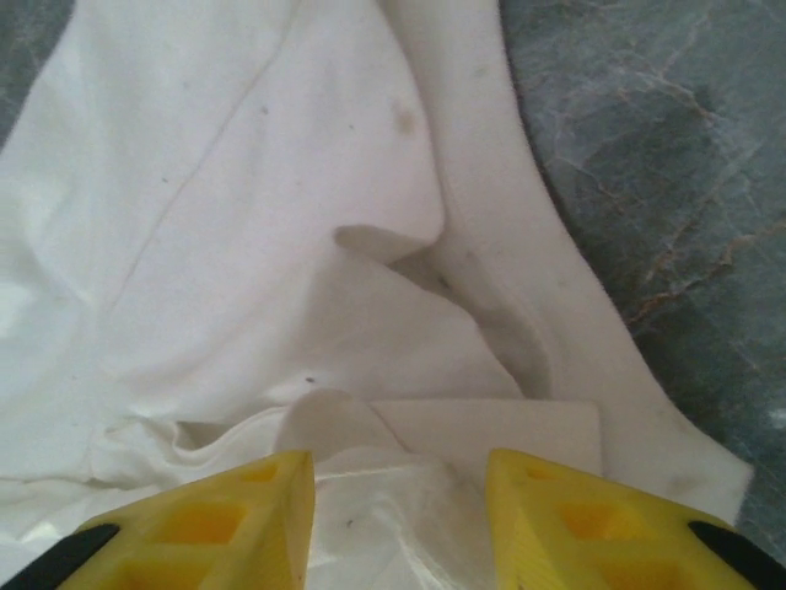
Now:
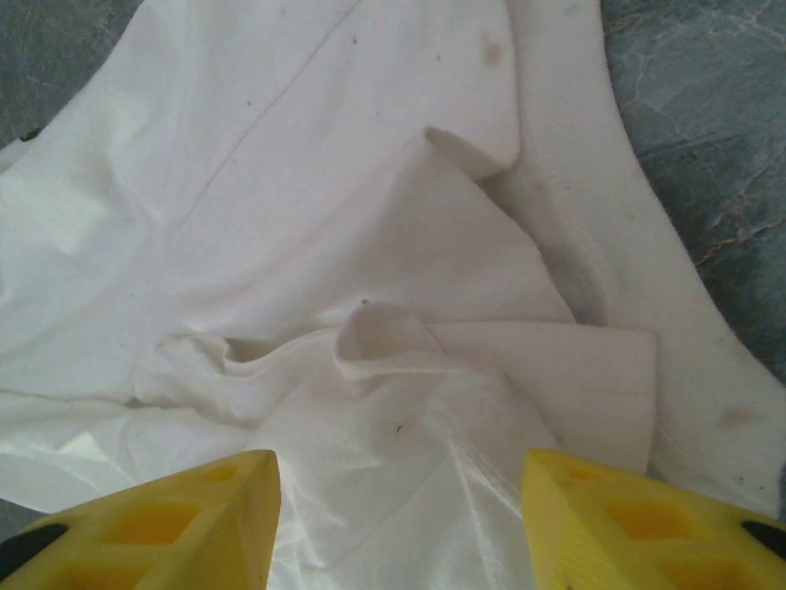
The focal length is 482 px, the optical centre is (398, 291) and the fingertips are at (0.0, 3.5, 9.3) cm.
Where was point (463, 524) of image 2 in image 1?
out of view
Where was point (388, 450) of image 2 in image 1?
[342, 545]
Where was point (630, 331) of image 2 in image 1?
[571, 402]
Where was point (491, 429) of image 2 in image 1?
[437, 526]
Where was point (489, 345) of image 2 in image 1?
[434, 428]
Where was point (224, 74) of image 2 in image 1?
[134, 151]
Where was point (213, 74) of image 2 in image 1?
[123, 151]
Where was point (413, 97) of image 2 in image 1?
[331, 167]
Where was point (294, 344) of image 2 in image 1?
[243, 427]
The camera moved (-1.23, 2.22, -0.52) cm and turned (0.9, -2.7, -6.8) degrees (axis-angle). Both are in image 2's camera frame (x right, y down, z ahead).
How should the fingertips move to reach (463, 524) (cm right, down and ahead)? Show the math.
Same point in image 1: out of view, so can't triangulate
Depth ~ 11.1 cm
Right of the camera = (x - centre x) * depth / focal length = (463 - 398) * 11.1 / 482 = 1.5 cm
Down from the camera = (y - centre y) * depth / focal length = (524 - 291) * 11.1 / 482 = 5.4 cm
From the fingertips = (right, down, depth) - fingertips = (1.5, 5.4, 11.1) - (0.0, 3.5, 9.3) = (1.5, 1.9, 1.8) cm
Between the fingers? no
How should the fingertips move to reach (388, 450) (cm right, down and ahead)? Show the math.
Same point in image 1: (342, 545)
Lens distortion: small
With the camera's turn undone = (342, 545) rotated by (-0.9, 2.7, 6.8) degrees = (334, 546)
Shift in y = 546 - 450 = 96 px
Pixels from centre = 546 - 291 = 255 px
Depth = (focal length * move down - pixels from centre * move ahead) / shift = (482 * 2.22 - 255 * (-0.52)) / 96 = (1070.04 - (-132.6)) / 96 = 1202.64 / 96 = 12.5 cm
Right of the camera = (x - centre x) * depth / focal length = (388 - 398) * 12.5 / 482 = -0.3 cm
Down from the camera = (y - centre y) * depth / focal length = (450 - 291) * 12.5 / 482 = 4.1 cm
From the fingertips = (right, down, depth) - fingertips = (-0.3, 4.1, 12.5) - (0.0, 3.5, 9.3) = (-0.3, 0.6, 3.2) cm
Between the fingers? no
